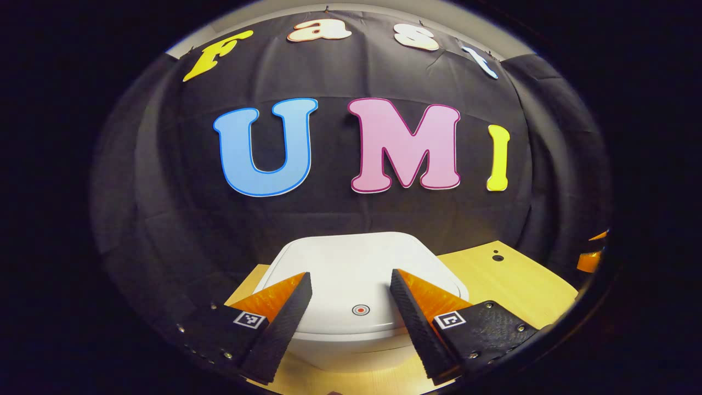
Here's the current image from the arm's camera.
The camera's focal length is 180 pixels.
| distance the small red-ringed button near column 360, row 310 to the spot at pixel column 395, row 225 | 0.458m |
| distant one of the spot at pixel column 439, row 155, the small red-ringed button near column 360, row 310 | the spot at pixel column 439, row 155 |
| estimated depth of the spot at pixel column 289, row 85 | 0.382m |
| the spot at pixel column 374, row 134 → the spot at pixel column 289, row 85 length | 0.313m |
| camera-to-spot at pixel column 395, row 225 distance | 0.561m |
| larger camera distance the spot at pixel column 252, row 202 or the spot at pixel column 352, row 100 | the spot at pixel column 252, row 202 |
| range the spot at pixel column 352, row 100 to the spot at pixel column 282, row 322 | 0.540m |
